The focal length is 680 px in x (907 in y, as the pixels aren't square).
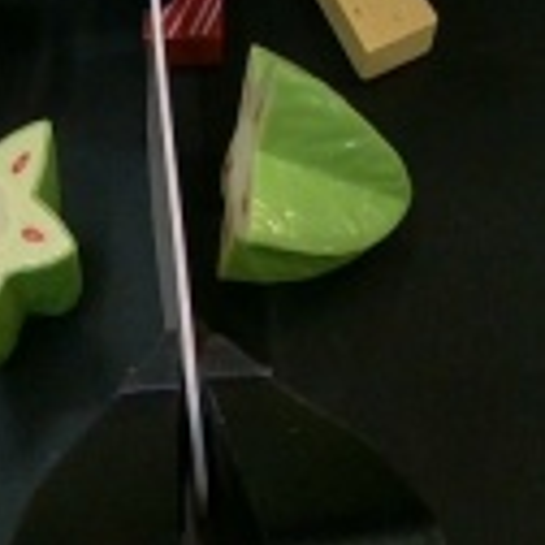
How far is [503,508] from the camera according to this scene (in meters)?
0.156

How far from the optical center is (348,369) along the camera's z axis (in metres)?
0.166

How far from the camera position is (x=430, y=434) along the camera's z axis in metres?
0.161

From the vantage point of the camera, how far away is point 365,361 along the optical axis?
0.167m

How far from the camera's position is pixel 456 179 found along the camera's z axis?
190 mm
